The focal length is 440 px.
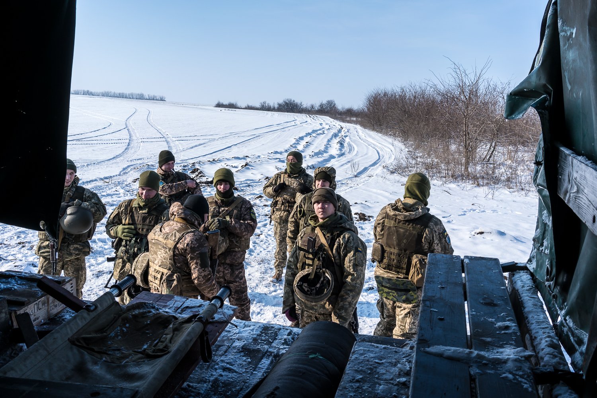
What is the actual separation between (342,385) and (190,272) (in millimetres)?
3095

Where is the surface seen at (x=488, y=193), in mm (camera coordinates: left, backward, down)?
(-5731, -13398, -180)

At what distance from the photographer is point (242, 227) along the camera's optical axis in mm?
5680

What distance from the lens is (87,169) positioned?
13.7 m

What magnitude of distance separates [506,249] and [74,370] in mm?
7848

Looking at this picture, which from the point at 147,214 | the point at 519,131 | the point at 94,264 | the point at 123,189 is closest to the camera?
the point at 147,214

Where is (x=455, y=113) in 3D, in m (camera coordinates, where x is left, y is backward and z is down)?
(-6.17, -17.41, -3.35)

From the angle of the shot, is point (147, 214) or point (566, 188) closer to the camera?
point (566, 188)

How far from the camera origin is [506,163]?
16.6 metres

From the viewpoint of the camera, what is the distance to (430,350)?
158 cm

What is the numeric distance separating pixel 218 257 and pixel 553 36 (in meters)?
4.45

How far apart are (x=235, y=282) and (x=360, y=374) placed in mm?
4106

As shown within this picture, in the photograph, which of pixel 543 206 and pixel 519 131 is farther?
pixel 519 131

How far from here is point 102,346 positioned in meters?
2.02

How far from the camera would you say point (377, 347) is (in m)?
1.89

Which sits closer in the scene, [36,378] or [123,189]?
[36,378]

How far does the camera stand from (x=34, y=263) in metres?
6.51

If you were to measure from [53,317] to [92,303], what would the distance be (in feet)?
2.06

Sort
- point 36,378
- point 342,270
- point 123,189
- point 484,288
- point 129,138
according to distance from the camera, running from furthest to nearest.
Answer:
1. point 129,138
2. point 123,189
3. point 342,270
4. point 484,288
5. point 36,378

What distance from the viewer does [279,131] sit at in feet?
105

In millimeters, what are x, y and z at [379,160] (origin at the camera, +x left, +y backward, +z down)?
(-3682, -20297, -1745)

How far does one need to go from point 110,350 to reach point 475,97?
16.6m

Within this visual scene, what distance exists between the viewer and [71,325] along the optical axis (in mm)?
1955
